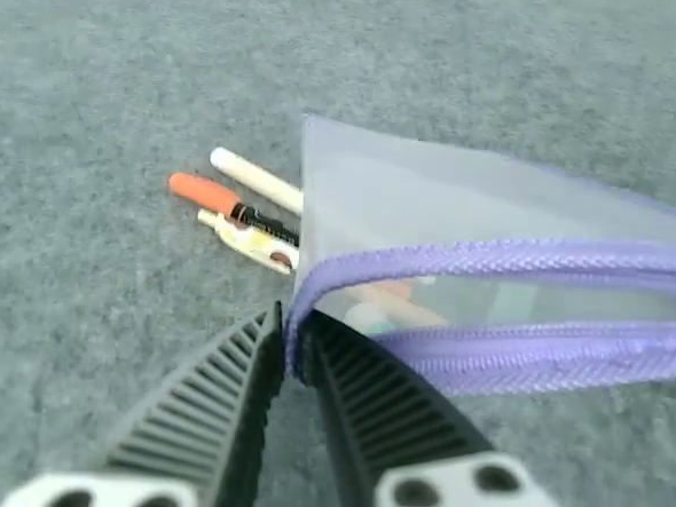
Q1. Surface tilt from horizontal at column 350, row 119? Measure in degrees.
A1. around 0°

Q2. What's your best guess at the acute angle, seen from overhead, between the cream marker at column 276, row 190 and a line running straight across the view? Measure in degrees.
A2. around 31°

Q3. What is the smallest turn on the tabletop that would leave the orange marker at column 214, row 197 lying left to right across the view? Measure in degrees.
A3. around 28°

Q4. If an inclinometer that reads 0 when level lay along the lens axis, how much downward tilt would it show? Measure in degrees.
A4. around 53°

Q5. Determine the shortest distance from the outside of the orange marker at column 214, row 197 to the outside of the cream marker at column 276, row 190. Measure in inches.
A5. around 0.5 inches

